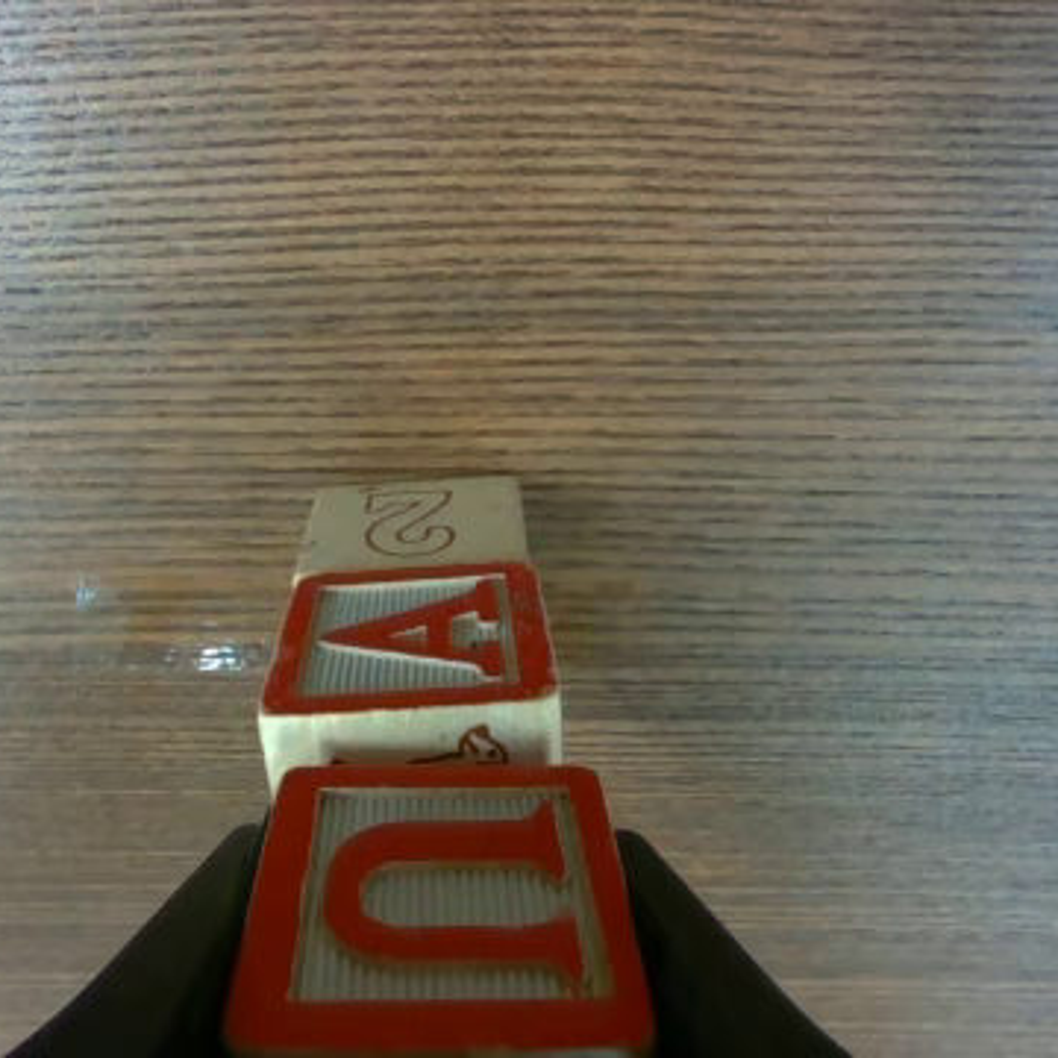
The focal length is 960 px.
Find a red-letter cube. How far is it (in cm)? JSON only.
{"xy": [436, 927], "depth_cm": 7.4}
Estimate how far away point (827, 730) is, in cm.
16.7
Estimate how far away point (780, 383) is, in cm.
14.0
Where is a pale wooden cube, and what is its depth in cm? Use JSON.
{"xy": [409, 680], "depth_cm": 9.6}
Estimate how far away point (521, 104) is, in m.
0.124
